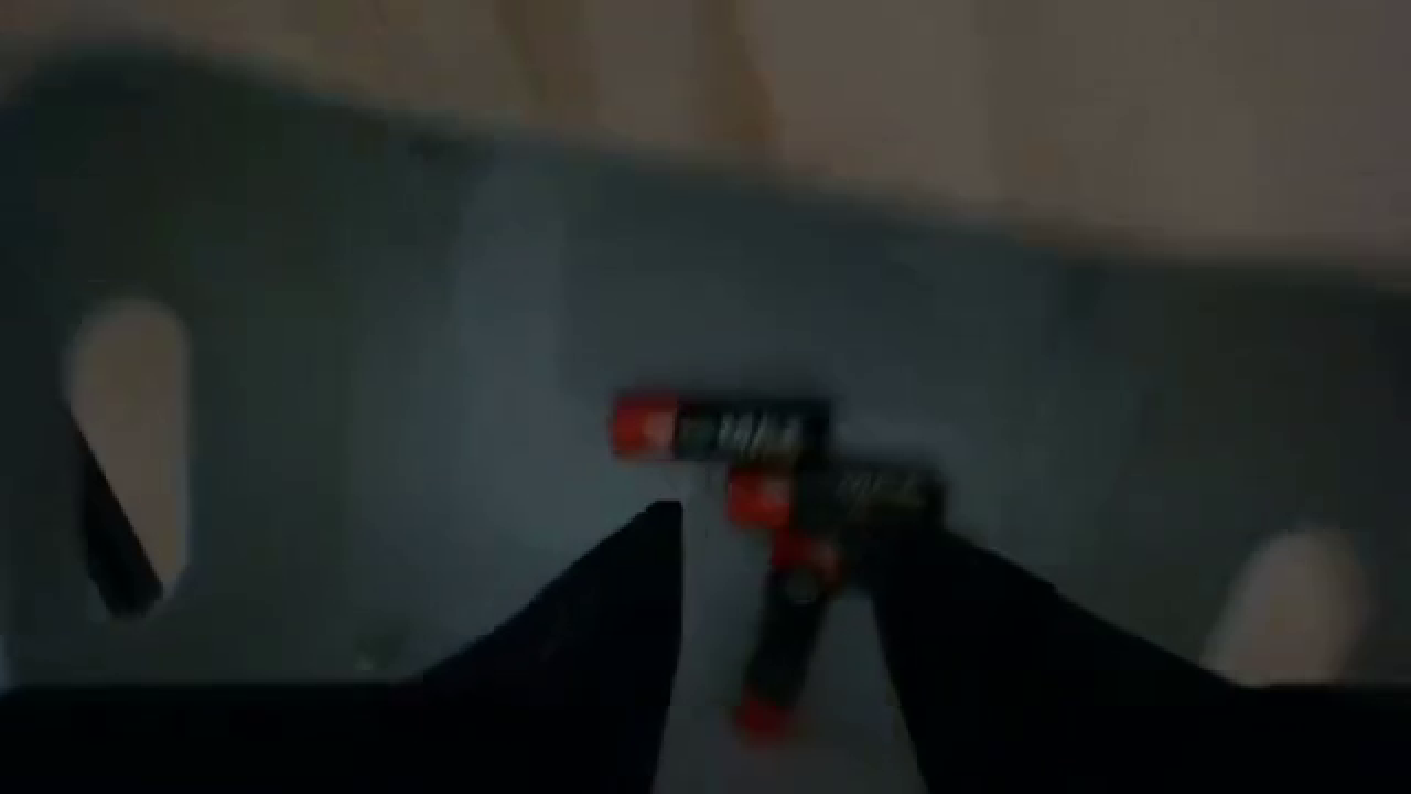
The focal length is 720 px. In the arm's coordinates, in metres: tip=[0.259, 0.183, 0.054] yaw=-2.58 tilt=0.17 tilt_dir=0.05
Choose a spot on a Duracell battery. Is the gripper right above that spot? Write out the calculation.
Duracell battery: at (669, 428)
Going straight down, the gripper lands at: (794, 413)
Error right in the image ≈ -0.029 m
Error up in the image ≈ -0.004 m
Image right, in the arm's axes = (cos(yaw), sin(yaw)) = (cos(-2.58), sin(-2.58)) = (-0.846, -0.533)
Image up, in the arm's axes = (-sin(yaw), cos(yaw)) = (0.533, -0.846)
Move = error right * image right + error up * image up = -0.029 * (-0.846, -0.533) + (-0.004) * (0.533, -0.846) = (0.022, 0.019) m
New position = tip + move = (0.259, 0.183) + (0.022, 0.019) = (0.281, 0.202) m
Distance to move = sqrt(0.022^2 + 0.019^2) = 0.029 m
Lined up (within 0.02 m)? 0.029 >= 0.02, so no
